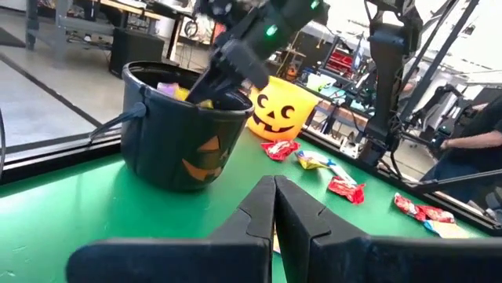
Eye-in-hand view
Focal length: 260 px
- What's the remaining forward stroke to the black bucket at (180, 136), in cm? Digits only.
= 17.2
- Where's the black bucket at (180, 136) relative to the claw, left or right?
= left
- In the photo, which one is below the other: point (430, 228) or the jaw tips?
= point (430, 228)
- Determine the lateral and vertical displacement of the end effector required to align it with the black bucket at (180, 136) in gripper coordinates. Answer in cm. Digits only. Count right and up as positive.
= -9.1, -3.3
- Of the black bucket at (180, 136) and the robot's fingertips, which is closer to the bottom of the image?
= the robot's fingertips
